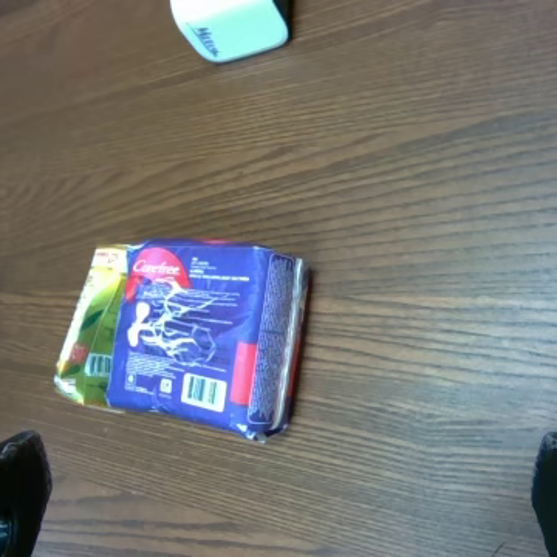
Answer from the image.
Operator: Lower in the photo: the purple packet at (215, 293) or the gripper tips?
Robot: The gripper tips are lower in the photo.
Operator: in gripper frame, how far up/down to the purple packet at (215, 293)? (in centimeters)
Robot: It's 7.6 centimeters down.
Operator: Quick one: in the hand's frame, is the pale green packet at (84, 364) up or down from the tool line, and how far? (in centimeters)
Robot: Go 14.6 centimeters down.
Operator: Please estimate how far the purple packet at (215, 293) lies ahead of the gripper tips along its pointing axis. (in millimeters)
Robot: Something like 224 millimeters.
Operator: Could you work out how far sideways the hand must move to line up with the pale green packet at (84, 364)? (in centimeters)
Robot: Just about 15.5 centimeters left.
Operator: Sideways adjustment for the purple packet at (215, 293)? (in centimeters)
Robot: Just about 4.9 centimeters left.
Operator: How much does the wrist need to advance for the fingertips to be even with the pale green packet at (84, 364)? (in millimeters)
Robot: Around 243 millimeters forward.
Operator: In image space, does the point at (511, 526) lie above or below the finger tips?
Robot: The point at (511, 526) appears below the finger tips in the photo.
